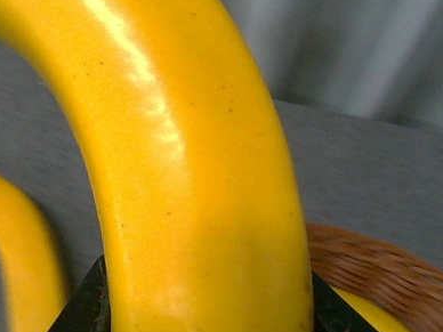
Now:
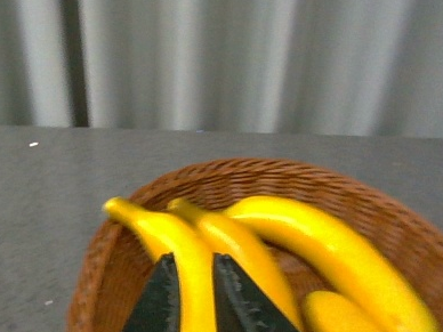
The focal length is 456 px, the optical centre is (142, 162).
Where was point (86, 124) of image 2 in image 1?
hidden
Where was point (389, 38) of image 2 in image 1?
out of view
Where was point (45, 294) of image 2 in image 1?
out of view
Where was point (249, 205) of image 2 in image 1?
hidden
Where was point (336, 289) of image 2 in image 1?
out of view
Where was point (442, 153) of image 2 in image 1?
out of view
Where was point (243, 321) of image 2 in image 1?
on the gripper
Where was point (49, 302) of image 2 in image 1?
out of view
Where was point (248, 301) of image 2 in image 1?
on the gripper
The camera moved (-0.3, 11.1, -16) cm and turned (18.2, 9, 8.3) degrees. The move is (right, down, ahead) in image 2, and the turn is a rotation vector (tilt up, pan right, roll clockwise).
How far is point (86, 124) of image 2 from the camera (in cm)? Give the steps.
Match in image 1: hidden, so can't triangulate
Estimated depth ≈ 64.3 cm
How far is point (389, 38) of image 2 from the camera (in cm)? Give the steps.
Match in image 1: out of view, so can't triangulate
Estimated depth ≈ 55.1 cm
